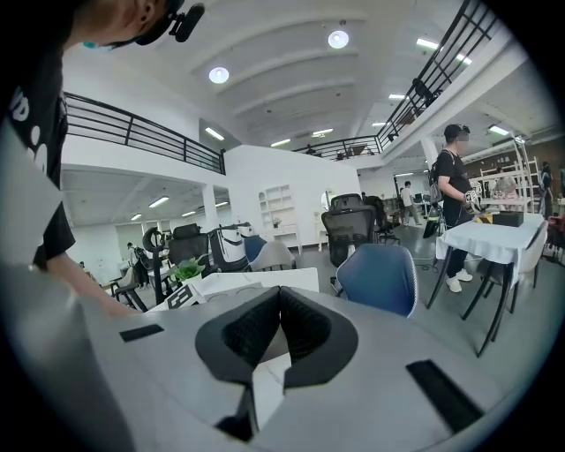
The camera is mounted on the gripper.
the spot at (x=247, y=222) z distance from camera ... 3.85 meters
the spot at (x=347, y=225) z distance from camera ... 1.25 meters
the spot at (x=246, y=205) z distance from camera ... 3.96 meters
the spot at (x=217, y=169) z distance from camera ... 4.09 meters
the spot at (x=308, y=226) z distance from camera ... 3.55 meters
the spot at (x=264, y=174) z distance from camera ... 3.75 meters
